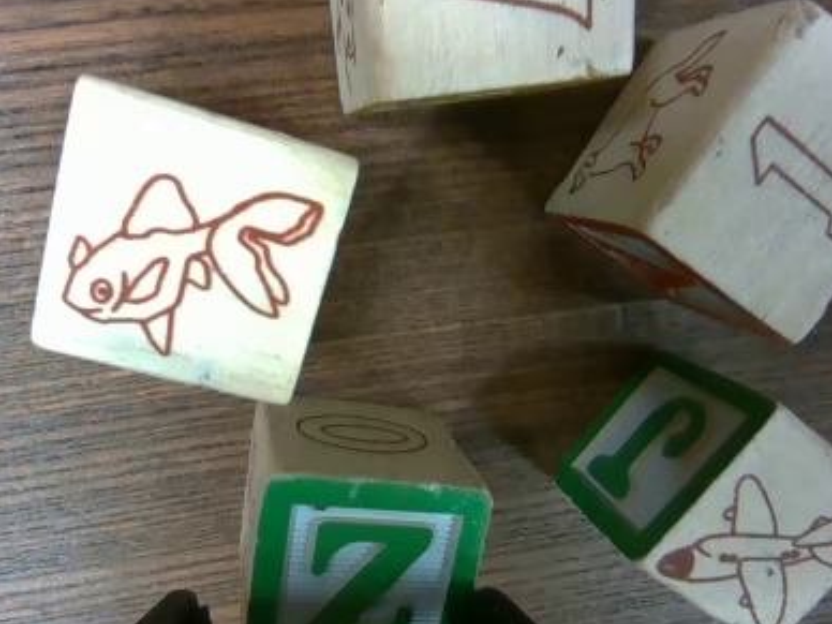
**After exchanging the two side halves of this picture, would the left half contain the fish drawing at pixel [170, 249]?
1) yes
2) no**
2) no

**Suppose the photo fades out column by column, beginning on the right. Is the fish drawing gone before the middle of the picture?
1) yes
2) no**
2) no

